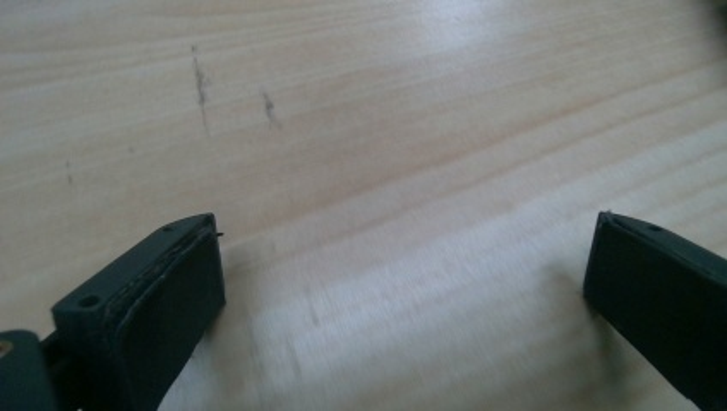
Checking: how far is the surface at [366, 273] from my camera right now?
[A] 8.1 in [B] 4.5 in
B
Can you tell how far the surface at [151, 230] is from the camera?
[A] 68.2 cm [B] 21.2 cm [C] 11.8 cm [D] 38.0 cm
C
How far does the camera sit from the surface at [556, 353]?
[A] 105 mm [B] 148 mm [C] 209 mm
A
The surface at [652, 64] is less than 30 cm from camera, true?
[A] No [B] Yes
B
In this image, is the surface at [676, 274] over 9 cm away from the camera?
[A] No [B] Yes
A
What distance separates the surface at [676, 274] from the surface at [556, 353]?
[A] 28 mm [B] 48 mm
B
